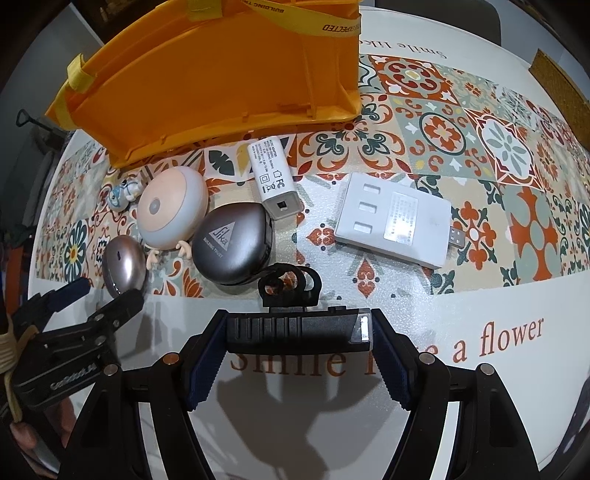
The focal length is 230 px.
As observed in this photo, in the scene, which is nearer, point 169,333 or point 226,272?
point 226,272

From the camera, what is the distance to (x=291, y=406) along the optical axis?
0.434ft

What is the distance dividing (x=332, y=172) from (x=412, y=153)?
0.238ft

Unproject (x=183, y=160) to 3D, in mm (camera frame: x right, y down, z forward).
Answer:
(-115, -94, 193)

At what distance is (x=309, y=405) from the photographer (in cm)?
13.1

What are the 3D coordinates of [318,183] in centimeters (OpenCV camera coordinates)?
(1.5, -5.3, 16.4)

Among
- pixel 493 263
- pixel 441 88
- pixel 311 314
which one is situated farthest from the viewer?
pixel 441 88

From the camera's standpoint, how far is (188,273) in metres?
0.164

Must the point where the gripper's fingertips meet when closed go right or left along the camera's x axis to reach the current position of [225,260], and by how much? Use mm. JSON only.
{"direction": "left", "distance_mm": 45}

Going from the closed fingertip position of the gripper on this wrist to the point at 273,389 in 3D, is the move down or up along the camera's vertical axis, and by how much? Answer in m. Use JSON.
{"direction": "down", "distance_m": 0.056}

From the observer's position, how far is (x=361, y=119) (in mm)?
173

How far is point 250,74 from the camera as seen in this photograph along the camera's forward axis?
0.409 feet

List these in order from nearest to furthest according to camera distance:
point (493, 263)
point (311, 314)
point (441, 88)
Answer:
point (311, 314)
point (493, 263)
point (441, 88)

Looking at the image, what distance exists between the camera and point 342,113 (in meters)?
0.157

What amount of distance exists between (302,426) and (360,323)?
0.322ft

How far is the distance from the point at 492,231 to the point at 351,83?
17.2 centimetres

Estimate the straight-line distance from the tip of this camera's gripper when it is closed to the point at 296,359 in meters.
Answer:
0.034

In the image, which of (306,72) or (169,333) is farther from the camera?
(169,333)

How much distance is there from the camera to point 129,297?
0.128 m

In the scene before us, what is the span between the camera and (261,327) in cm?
10.4

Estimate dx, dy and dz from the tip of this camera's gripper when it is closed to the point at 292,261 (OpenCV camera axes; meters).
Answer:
(-0.005, -0.032, 0.025)

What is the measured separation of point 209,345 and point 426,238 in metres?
0.133

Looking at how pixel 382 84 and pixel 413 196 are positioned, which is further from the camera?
pixel 382 84

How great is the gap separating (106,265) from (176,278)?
0.236ft

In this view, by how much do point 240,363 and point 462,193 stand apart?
214 mm

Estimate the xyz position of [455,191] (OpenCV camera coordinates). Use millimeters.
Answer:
(126, -50, 146)

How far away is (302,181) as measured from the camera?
0.545ft
